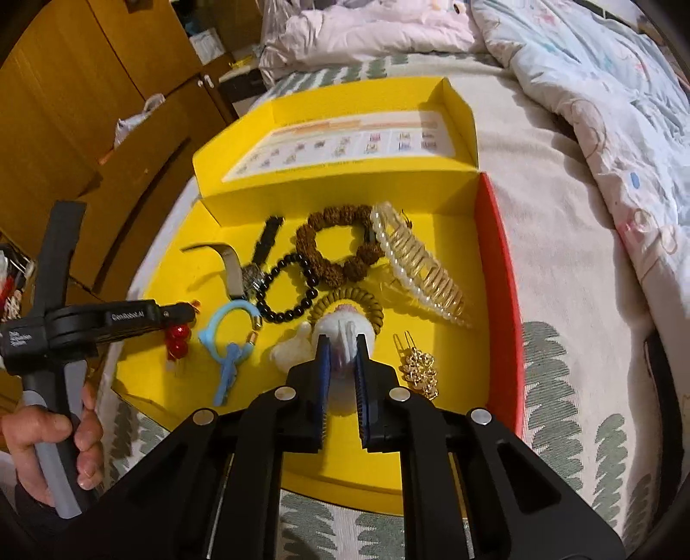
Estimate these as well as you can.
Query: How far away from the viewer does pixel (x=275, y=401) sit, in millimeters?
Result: ~74 millimeters
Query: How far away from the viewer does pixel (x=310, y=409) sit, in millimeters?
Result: ~73 millimeters
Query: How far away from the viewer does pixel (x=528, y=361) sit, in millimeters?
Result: ~155 millimeters
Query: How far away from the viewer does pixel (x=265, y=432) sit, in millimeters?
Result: ~60 millimeters
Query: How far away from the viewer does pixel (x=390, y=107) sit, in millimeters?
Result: ~374 millimeters
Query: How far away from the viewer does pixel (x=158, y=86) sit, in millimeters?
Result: ~800 millimeters
